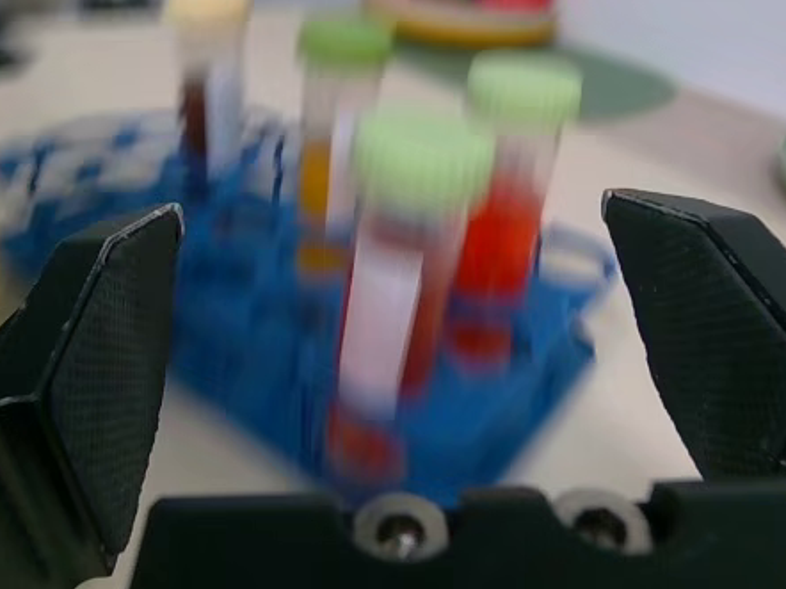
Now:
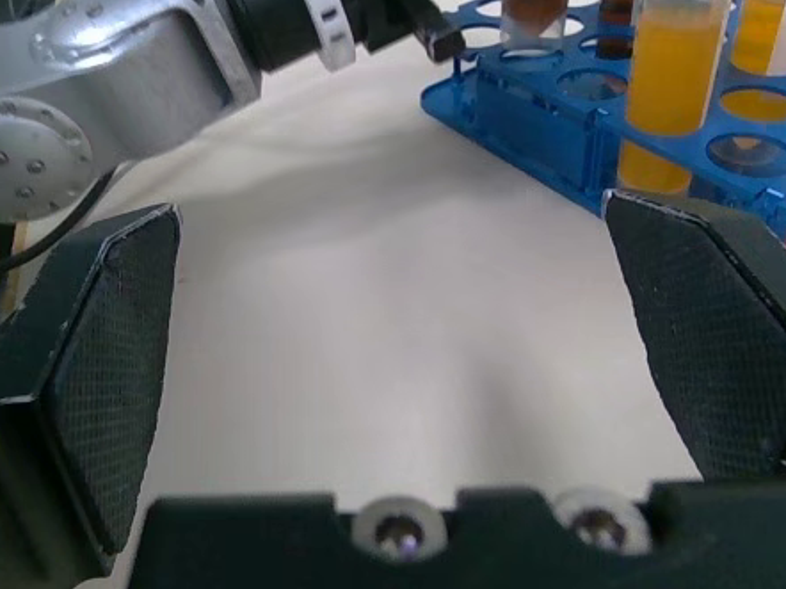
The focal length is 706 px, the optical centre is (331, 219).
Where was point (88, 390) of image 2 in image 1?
on the gripper
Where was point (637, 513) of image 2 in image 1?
on the gripper
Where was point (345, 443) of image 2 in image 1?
out of view
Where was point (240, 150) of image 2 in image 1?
out of view
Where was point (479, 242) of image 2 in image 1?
hidden
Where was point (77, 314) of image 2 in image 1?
on the gripper
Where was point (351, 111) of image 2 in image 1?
out of view
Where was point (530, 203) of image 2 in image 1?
hidden
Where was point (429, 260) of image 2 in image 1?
out of view
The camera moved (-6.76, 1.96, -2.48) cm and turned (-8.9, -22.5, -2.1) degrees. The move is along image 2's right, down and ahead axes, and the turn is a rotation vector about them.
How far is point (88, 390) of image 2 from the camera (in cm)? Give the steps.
Match in image 1: it moves with the camera, so can't triangulate
Depth by eye ≈ 6.8 cm
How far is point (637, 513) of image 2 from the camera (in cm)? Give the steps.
Match in image 1: it moves with the camera, so can't triangulate
Depth by eye ≈ 5.0 cm
